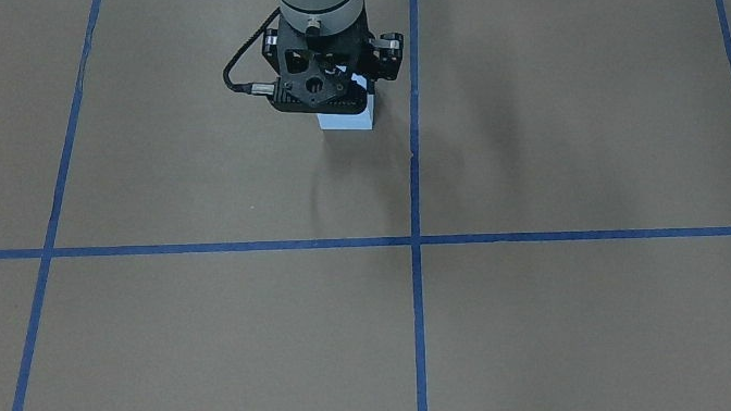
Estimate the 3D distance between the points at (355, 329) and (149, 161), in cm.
30.9
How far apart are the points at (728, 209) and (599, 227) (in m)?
0.16
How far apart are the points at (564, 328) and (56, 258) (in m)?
0.55
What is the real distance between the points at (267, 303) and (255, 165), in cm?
16.2
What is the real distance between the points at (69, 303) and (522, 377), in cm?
48.1
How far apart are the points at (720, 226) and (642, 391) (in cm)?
21.0
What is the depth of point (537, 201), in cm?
85.8
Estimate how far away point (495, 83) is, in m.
0.92
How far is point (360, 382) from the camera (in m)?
0.77
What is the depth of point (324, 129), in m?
0.88
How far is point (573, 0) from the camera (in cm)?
97.7
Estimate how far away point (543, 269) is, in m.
0.82
